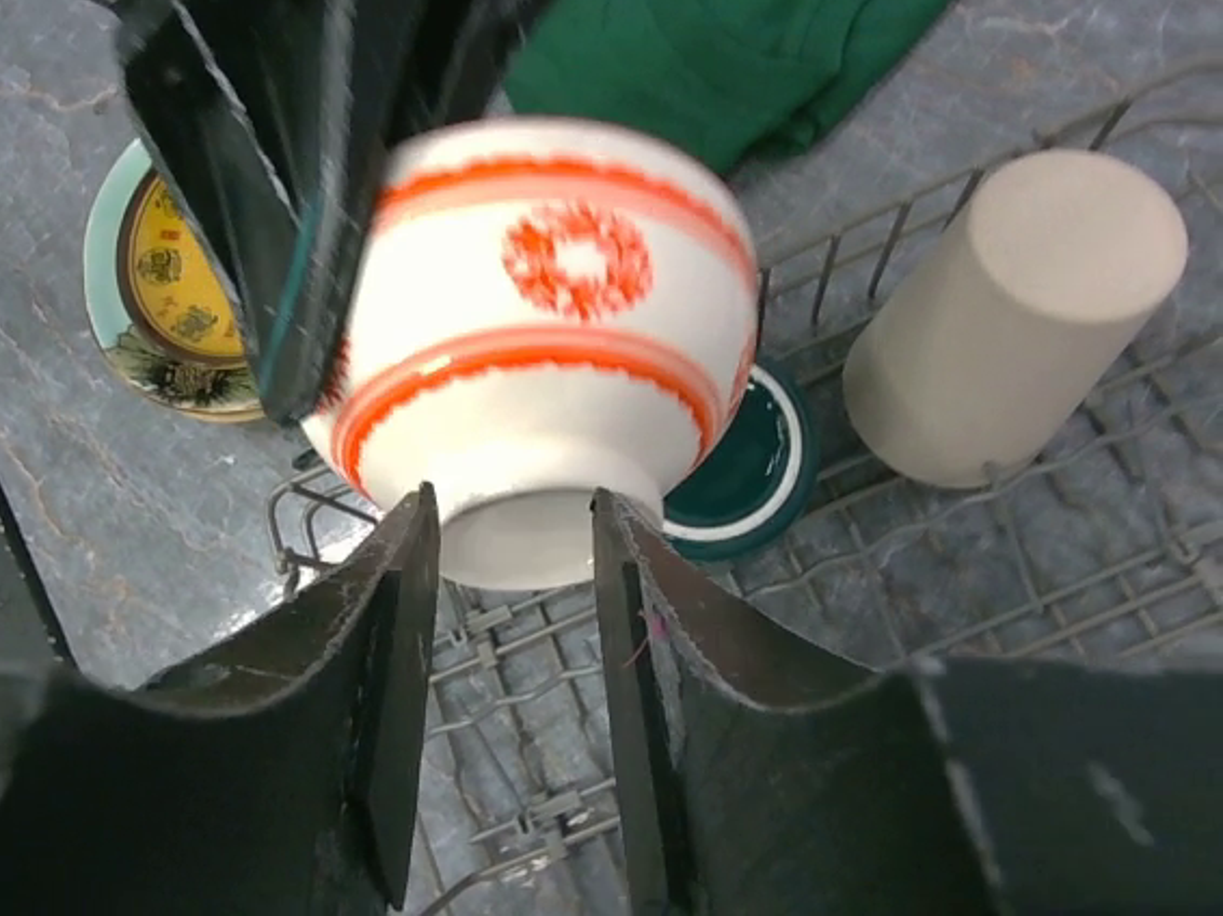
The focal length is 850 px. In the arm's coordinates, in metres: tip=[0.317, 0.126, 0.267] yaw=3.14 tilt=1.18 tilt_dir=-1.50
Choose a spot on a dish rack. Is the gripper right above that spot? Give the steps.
Dish rack: pixel (1085, 558)
Going straight down, the gripper lands at: (538, 534)
Gap right in the image ≈ 0.195 m
Gap up in the image ≈ 0.014 m (as if seen from straight overhead; perspective puts the point's pixel below the landing spot)
Image right, in the arm's axes = (cos(yaw), sin(yaw)) = (cos(3.14), sin(3.14)) = (-1.000, 0.002)
Image up, in the arm's axes = (-sin(yaw), cos(yaw)) = (-0.002, -1.000)
Move = gap right · image right + gap up · image up = 0.195 · (-1.000, 0.002) + 0.014 · (-0.002, -1.000) = (-0.195, -0.014) m
Target = tip + move = (0.317, 0.126) + (-0.195, -0.014) = (0.122, 0.112) m
Distance to move = √((-0.195)² + (-0.014)²) = 0.196 m
Lined up (within 0.02 m)? 0.196 ≥ 0.02, so no
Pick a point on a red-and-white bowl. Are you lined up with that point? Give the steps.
Red-and-white bowl: pixel (554, 331)
Going straight down, the gripper lands at: (538, 534)
Gap right in the image ≈ 0.009 m
Gap up in the image ≈ 0.030 m
Image right, in the arm's axes = (cos(yaw), sin(yaw)) = (cos(3.14), sin(3.14)) = (-1.000, 0.002)
Image up, in the arm's axes = (-sin(yaw), cos(yaw)) = (-0.002, -1.000)
Move = gap right · image right + gap up · image up = 0.009 · (-1.000, 0.002) + 0.030 · (-0.002, -1.000) = (-0.009, -0.030) m
Target = tip + move = (0.317, 0.126) + (-0.009, -0.030) = (0.308, 0.096) m
Distance to move = √((-0.009)² + (-0.030)²) = 0.031 m
Lined up (within 0.02 m)? 0.031 ≥ 0.02, so no
